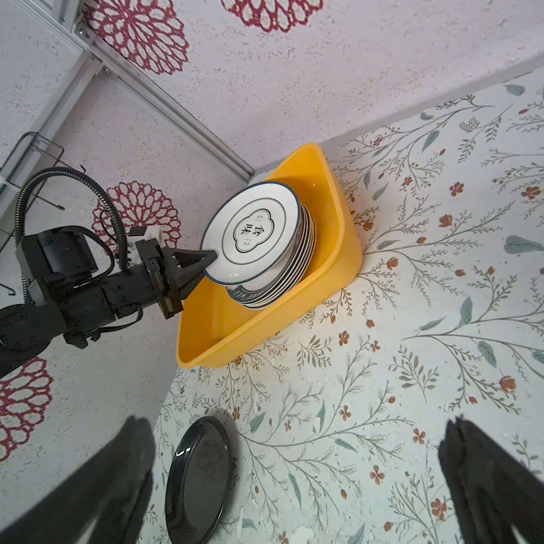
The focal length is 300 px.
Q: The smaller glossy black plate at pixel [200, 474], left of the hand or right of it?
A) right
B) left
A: B
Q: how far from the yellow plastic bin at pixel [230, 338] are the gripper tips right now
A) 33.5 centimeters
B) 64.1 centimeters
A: A
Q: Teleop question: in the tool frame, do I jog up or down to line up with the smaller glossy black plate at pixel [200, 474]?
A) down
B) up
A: A
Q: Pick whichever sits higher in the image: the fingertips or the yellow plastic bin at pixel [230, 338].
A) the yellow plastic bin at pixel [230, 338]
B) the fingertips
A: A
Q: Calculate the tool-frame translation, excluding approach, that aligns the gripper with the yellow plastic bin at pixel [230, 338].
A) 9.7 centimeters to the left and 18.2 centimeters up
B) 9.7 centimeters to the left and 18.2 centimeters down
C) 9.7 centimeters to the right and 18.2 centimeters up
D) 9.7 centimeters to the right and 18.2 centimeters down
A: B
